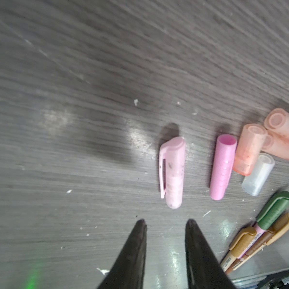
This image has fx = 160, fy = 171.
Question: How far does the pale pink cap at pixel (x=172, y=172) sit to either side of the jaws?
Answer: Maybe 0.7 centimetres right.

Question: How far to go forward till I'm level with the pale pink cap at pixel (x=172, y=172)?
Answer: Around 2.6 centimetres to go.

